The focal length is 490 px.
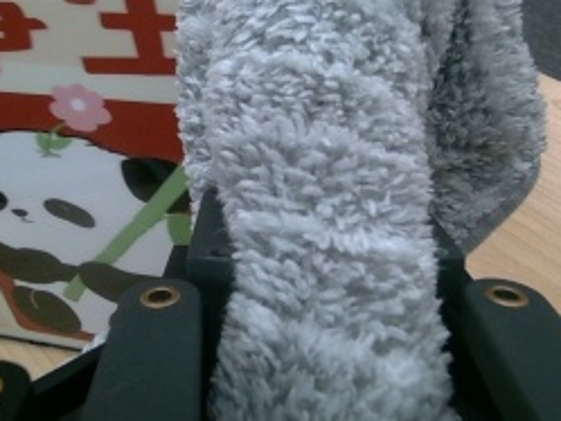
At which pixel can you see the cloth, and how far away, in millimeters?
(318, 93), 70 millimeters

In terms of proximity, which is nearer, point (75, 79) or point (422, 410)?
point (422, 410)

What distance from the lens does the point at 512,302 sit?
2.88 inches

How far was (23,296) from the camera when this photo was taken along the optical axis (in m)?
0.260

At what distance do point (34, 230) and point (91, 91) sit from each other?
90mm

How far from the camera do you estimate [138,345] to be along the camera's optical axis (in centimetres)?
6.2

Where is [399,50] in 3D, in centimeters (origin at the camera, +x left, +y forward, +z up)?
(-1.8, 7.2, 2.4)

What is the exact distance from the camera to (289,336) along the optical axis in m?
0.070

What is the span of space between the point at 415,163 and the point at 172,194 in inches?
5.02

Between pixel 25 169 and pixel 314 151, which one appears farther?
pixel 25 169

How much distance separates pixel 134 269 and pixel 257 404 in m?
0.168

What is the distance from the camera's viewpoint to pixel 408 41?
7.3 centimetres

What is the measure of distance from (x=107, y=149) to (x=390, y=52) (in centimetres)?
13.0

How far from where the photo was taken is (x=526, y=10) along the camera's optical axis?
128.0 centimetres

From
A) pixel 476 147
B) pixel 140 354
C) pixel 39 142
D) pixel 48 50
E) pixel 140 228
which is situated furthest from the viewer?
pixel 140 228

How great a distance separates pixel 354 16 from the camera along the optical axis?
0.232 ft

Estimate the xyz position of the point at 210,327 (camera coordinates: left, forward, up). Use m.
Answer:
(0.011, 0.079, -0.019)

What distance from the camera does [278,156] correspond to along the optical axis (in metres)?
0.072
